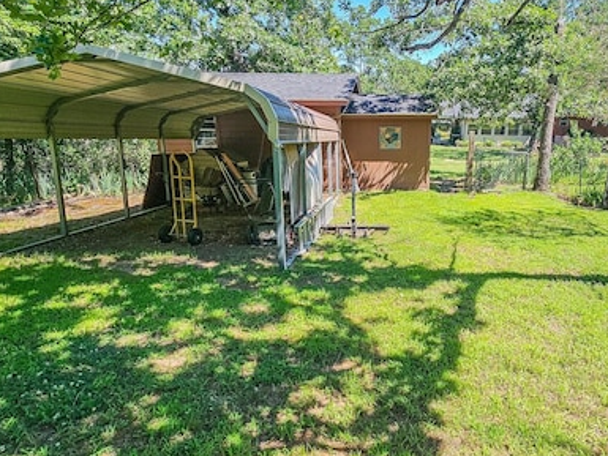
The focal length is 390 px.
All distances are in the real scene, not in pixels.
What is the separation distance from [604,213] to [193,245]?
29.9 feet

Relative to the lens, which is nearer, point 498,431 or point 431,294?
point 498,431

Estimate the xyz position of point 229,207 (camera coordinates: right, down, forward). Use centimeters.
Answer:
(-186, -57, 1105)

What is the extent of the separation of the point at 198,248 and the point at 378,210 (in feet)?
14.7

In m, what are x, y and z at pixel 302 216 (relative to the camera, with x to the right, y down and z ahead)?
(0.04, -0.20, 6.85)

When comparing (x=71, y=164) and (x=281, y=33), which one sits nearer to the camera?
(x=71, y=164)

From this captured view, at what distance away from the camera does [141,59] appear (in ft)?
16.1

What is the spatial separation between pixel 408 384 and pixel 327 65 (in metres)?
20.1

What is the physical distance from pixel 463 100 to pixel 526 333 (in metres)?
14.5

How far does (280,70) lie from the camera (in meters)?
19.5

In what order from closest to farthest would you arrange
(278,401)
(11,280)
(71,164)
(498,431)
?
(498,431)
(278,401)
(11,280)
(71,164)

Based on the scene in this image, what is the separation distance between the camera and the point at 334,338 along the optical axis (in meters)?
3.76

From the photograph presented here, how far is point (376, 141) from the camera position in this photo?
12623mm

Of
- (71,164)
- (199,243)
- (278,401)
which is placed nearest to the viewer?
(278,401)

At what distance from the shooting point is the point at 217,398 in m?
3.07

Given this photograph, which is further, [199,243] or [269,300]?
[199,243]

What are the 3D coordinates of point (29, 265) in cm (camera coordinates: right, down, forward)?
(-385, 53, 653)

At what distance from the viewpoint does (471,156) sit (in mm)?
11560

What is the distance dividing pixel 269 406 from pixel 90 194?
1263cm

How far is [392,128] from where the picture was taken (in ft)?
40.8

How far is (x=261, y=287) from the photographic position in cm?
514

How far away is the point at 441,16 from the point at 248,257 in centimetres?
857

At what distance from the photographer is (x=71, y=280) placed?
583 centimetres
